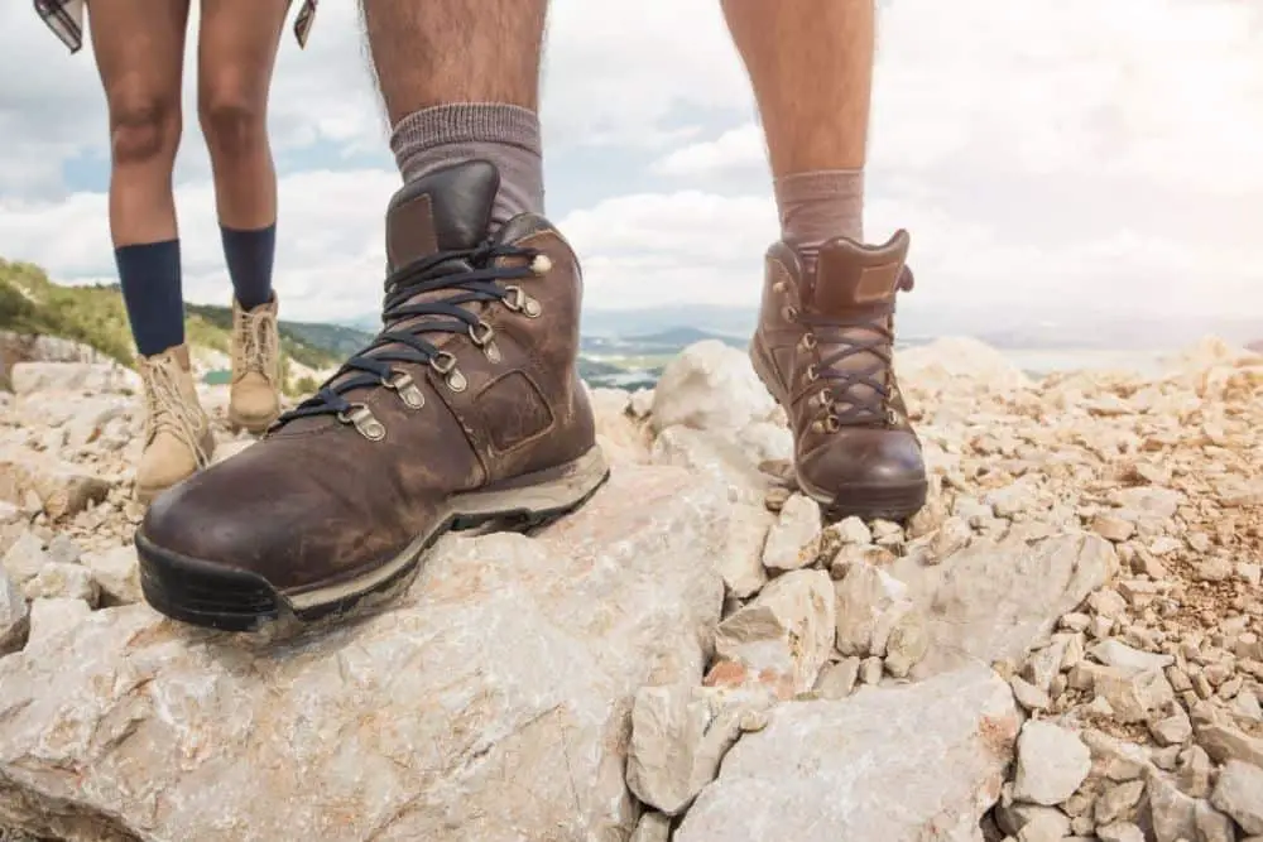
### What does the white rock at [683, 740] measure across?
72mm

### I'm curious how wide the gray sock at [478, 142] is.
92mm

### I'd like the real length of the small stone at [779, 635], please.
115mm

